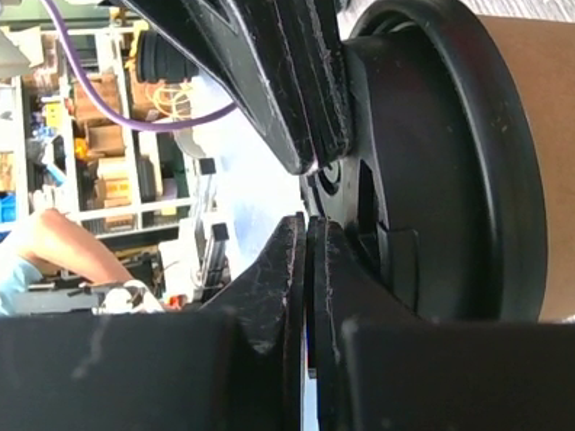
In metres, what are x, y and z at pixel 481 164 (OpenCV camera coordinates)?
(0.034, -0.009, 0.096)

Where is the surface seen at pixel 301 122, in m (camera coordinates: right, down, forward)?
(0.003, -0.020, 0.121)

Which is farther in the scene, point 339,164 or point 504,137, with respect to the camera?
point 339,164

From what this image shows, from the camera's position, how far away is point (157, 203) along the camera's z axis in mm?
3845

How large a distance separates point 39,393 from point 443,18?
0.096 meters

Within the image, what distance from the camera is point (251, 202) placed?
0.732 metres

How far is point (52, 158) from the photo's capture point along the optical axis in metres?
3.854

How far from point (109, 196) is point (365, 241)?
3.976m

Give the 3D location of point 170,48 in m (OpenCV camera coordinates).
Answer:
(-0.189, -0.271, 0.914)

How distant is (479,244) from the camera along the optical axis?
0.101m

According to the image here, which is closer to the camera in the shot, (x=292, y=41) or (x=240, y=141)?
(x=292, y=41)

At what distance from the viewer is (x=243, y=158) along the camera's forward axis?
2.469 feet

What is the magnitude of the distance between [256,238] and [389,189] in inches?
25.42

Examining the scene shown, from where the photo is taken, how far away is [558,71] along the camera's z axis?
0.104 meters

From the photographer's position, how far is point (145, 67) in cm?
91.3

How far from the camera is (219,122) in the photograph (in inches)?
34.21

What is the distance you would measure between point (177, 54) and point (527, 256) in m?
0.894

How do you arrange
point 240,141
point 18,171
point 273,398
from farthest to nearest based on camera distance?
1. point 18,171
2. point 240,141
3. point 273,398

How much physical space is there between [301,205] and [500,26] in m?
0.418

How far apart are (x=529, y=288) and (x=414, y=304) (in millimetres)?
21

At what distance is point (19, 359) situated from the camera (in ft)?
0.114

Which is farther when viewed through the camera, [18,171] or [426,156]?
[18,171]

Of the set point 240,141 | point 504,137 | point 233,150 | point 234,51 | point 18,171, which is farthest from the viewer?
point 18,171
